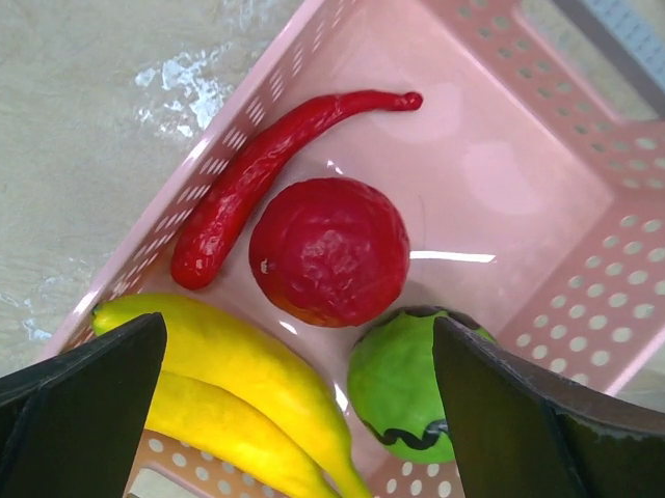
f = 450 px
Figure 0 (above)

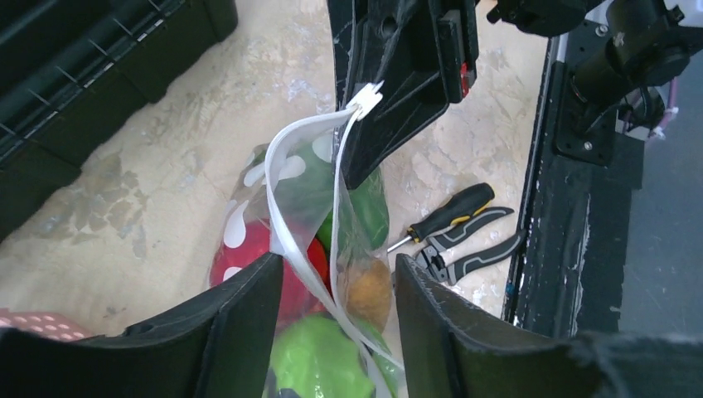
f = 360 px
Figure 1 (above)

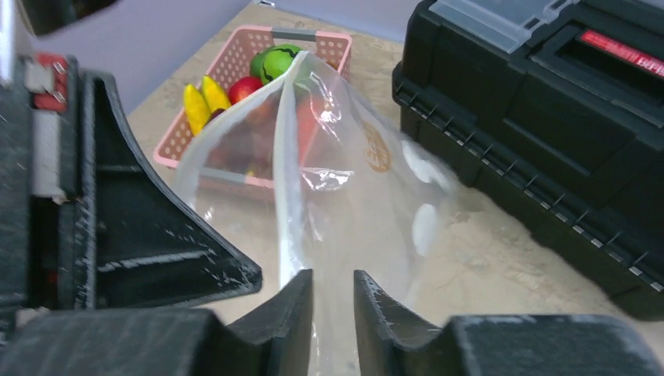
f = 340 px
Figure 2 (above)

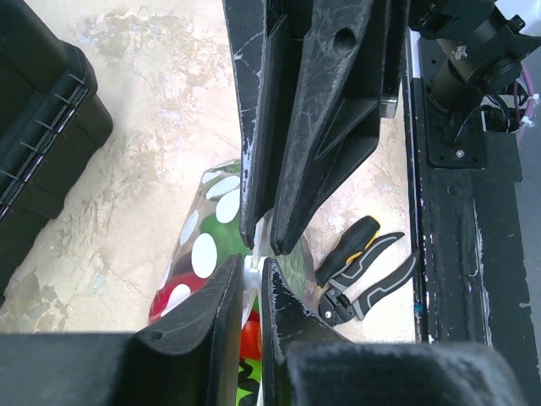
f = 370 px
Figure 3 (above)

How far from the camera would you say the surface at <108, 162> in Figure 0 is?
236 millimetres.
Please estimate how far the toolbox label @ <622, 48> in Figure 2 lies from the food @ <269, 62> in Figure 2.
401 millimetres.
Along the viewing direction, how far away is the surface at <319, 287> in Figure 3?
397 millimetres.
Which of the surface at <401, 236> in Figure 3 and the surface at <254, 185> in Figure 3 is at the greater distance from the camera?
The surface at <401, 236> in Figure 3.
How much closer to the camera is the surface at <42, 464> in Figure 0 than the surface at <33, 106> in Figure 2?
33 millimetres.
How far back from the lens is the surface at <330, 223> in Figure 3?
431 millimetres.
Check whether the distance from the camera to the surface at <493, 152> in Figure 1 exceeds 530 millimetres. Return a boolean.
False
